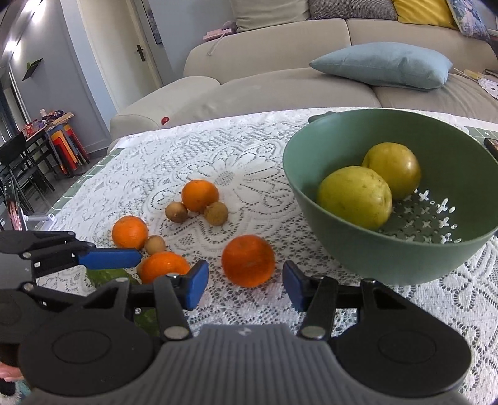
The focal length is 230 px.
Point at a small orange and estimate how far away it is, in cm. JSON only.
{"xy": [248, 259], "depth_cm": 17.5}
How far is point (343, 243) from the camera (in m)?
0.125
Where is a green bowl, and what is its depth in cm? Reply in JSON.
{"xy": [431, 234], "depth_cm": 17.1}
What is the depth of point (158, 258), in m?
0.186
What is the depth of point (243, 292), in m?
0.190
